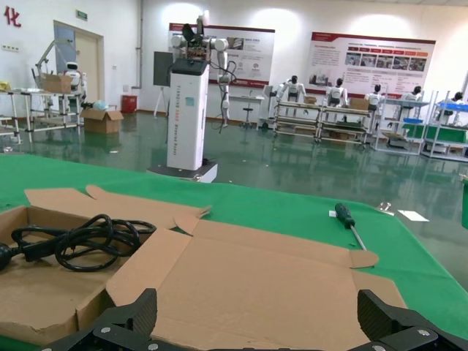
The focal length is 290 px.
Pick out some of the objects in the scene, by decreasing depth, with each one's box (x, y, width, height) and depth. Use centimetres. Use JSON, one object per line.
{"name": "red box", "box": [121, 95, 16, 18], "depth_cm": 689.0}
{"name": "red and white poster", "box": [168, 23, 107, 65], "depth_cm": 645.4}
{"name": "brown cardboard box", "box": [303, 95, 14, 10], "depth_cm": 625.5}
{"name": "white humanoid robot", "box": [276, 75, 30, 41], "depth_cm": 621.2}
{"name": "red and white poster", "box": [305, 32, 131, 65], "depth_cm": 608.2}
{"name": "white humanoid robot", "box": [323, 78, 26, 43], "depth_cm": 603.0}
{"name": "brown cardboard box", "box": [349, 98, 20, 13], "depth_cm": 592.9}
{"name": "metal shelf rack", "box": [372, 92, 62, 63], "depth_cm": 586.1}
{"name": "white humanoid robot", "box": [365, 84, 19, 47], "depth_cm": 576.0}
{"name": "metal shelf rack", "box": [420, 103, 48, 59], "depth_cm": 556.2}
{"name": "white humanoid robot", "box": [435, 91, 29, 35], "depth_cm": 542.3}
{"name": "brown cardboard box", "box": [80, 109, 44, 25], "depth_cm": 508.0}
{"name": "white humanoid robot", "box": [59, 62, 28, 40], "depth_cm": 506.5}
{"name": "brown cardboard box", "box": [41, 74, 31, 20], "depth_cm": 448.9}
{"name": "white humanoid robot", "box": [148, 12, 86, 170], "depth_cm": 256.5}
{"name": "green screwdriver", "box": [335, 203, 32, 48], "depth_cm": 65.5}
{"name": "black power cable", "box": [0, 214, 156, 58], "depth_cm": 39.6}
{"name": "brown cardboard box", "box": [0, 186, 205, 159], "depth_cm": 34.4}
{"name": "open cardboard box", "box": [0, 186, 404, 164], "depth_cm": 33.6}

